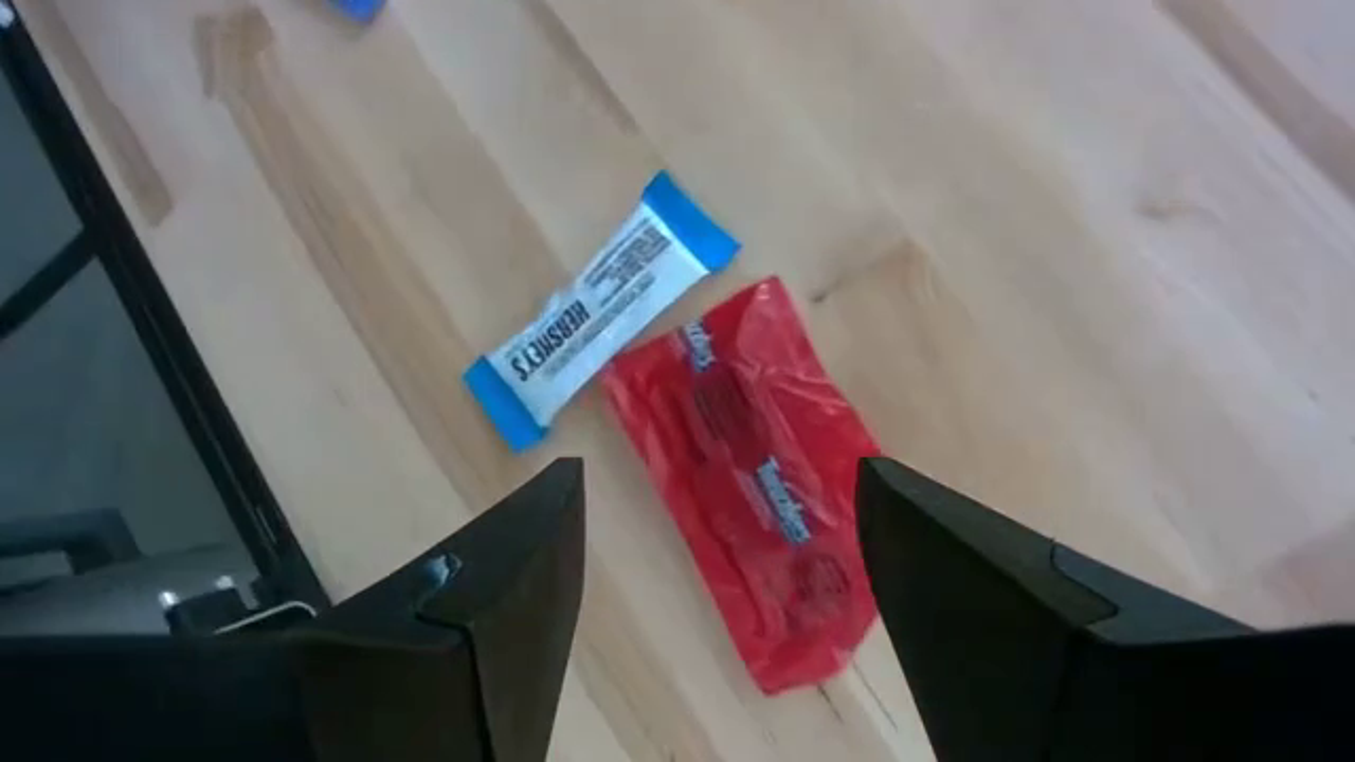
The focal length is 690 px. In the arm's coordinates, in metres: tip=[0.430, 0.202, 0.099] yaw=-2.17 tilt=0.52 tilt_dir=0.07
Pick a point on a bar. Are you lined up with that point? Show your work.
Bar: pixel (600, 312)
Where the gripper would land: (822, 456)
Offset right in the image ≈ -0.064 m
Offset up in the image ≈ 0.042 m
Image right, in the arm's axes = (cos(yaw), sin(yaw)) = (cos(-2.17), sin(-2.17)) = (-0.564, -0.826)
Image up, in the arm's axes = (-sin(yaw), cos(yaw)) = (0.826, -0.564)
Move = offset right * image right + offset up * image up = -0.064 * (-0.564, -0.826) + 0.042 * (0.826, -0.564) = (0.071, 0.029) m
New position = tip + move = (0.430, 0.202) + (0.071, 0.029) = (0.501, 0.231) m
Length of the move = sqrt(0.071^2 + 0.029^2) = 0.077 m
Lined up (within 0.02 m)? 0.077 >= 0.02, so no
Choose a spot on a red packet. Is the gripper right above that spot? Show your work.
Red packet: pixel (754, 477)
Where the gripper would land: (822, 456)
Offset right in the image ≈ -0.019 m
Offset up in the image ≈ -0.007 m
Image right, in the arm's axes = (cos(yaw), sin(yaw)) = (cos(-2.17), sin(-2.17)) = (-0.564, -0.826)
Image up, in the arm's axes = (-sin(yaw), cos(yaw)) = (0.826, -0.564)
Move = offset right * image right + offset up * image up = -0.019 * (-0.564, -0.826) + (-0.007) * (0.826, -0.564) = (0.005, 0.020) m
New position = tip + move = (0.430, 0.202) + (0.005, 0.020) = (0.435, 0.222) m
Length of the move = sqrt(0.005^2 + 0.020^2) = 0.021 m
Lined up (within 0.02 m)? 0.021 >= 0.02, so no
